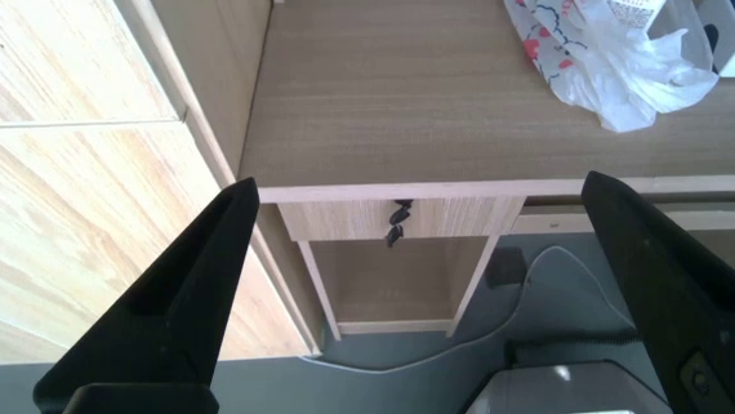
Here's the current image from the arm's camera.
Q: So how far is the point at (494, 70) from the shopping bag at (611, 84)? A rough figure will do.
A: 14 cm
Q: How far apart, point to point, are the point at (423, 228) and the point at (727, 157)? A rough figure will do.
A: 33 cm
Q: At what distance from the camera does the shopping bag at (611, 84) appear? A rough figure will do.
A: 43 cm
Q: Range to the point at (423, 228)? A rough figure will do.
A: 53 cm
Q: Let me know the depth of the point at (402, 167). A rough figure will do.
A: 44 cm
